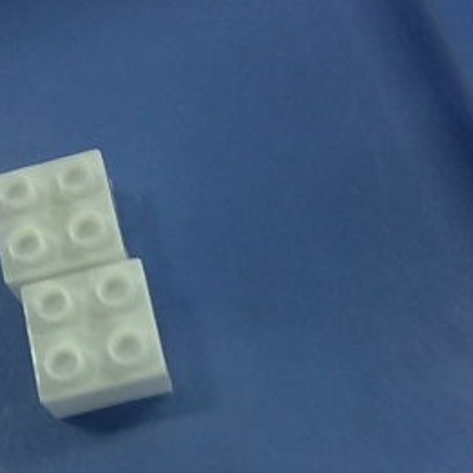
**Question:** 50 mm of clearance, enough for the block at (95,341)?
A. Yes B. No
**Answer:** A

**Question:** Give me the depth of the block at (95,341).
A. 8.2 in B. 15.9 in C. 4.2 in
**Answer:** A

